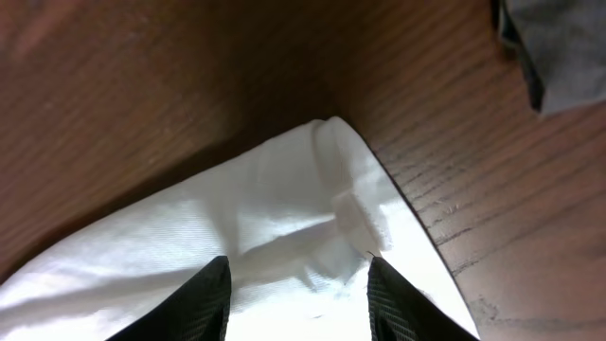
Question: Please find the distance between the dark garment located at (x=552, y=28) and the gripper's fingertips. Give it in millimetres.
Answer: 98

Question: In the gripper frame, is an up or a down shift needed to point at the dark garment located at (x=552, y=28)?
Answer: up

